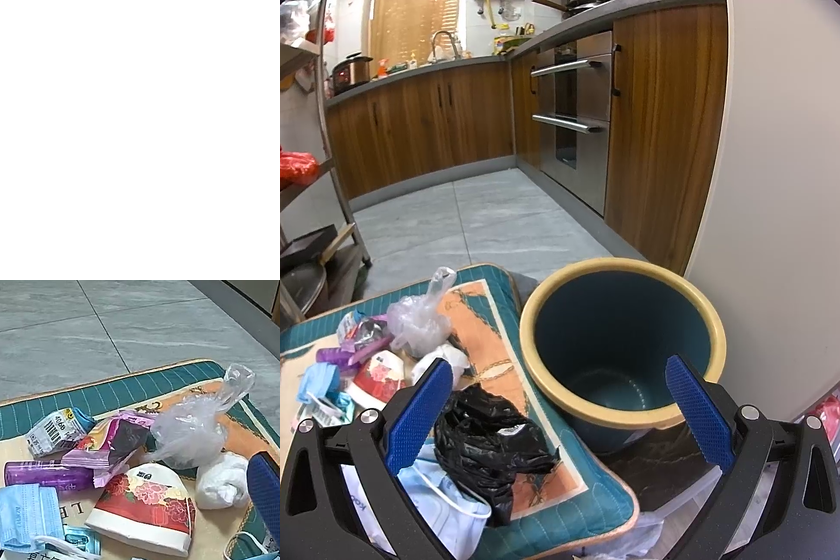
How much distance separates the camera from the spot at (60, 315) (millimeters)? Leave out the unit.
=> 994
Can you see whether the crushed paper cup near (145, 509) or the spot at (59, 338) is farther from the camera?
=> spot at (59, 338)
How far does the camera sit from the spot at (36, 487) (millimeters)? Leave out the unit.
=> 282
